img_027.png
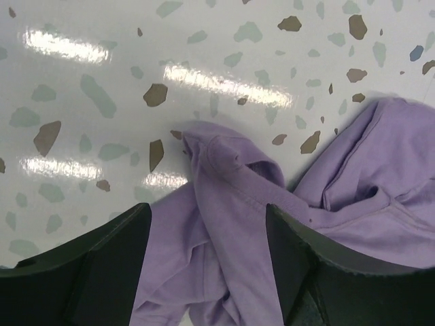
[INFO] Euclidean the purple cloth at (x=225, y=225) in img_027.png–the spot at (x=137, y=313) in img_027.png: 12 cm
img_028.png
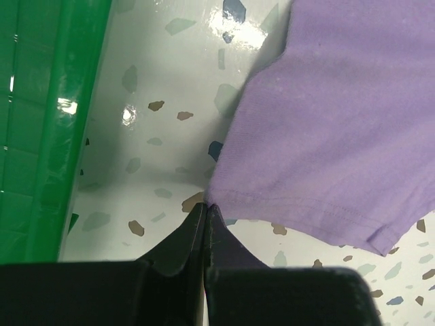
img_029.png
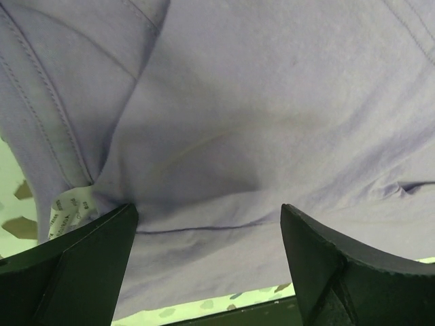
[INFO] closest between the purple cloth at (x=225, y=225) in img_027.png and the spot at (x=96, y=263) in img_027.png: the spot at (x=96, y=263) in img_027.png
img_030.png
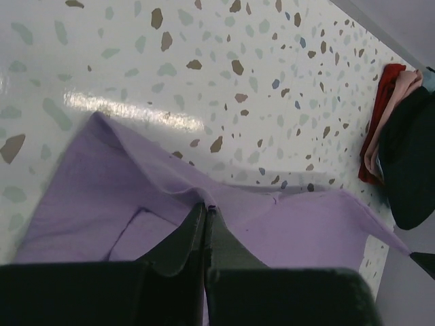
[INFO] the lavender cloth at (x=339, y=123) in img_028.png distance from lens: 16 cm
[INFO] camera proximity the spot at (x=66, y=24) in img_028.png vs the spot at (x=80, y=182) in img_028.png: the spot at (x=66, y=24) in img_028.png
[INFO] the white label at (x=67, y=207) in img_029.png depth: 13 cm
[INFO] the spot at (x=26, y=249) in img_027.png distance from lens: 20 cm
